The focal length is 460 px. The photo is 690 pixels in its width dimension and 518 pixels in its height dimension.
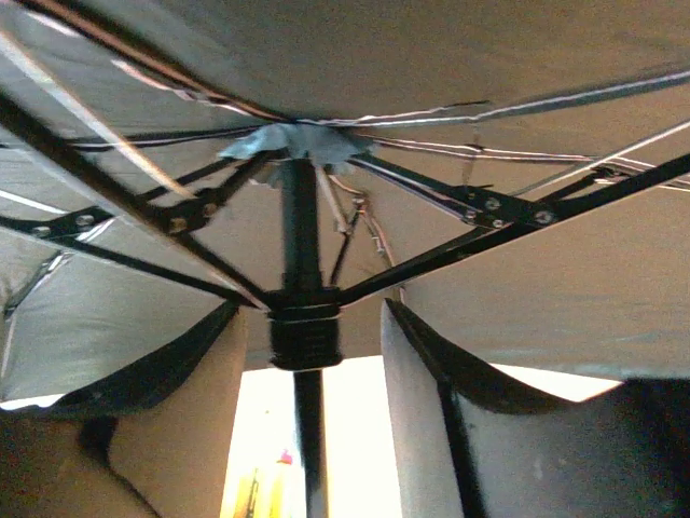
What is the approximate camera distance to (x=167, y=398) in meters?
0.07

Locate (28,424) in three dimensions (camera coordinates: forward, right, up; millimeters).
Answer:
(41, -30, -15)

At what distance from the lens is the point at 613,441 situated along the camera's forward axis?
1.53 inches

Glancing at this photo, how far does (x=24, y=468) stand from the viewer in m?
0.04

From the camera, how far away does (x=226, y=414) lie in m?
0.12

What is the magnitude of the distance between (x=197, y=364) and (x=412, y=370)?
0.04 meters

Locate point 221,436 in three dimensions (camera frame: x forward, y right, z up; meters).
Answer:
(0.112, -0.030, -0.044)

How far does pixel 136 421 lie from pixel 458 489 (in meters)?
0.05

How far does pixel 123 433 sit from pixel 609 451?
2.04 inches

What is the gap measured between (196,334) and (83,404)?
0.04 metres

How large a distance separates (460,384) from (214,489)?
0.06 metres

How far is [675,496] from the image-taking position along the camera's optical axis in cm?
3.3

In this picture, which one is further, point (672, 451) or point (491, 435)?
point (491, 435)

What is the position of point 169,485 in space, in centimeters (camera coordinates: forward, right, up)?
(7.3, -2.8, -3.7)

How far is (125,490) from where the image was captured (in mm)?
59

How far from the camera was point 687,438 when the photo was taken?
34mm

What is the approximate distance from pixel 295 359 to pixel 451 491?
0.234 feet

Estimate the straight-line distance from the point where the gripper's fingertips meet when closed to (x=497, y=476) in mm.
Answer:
98

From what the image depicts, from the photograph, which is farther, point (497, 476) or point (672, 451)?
point (497, 476)

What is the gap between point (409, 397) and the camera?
0.10 m

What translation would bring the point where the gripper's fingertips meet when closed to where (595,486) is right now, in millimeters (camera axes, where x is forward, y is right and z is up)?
(-107, 38, -3)

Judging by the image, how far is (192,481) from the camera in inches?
3.38
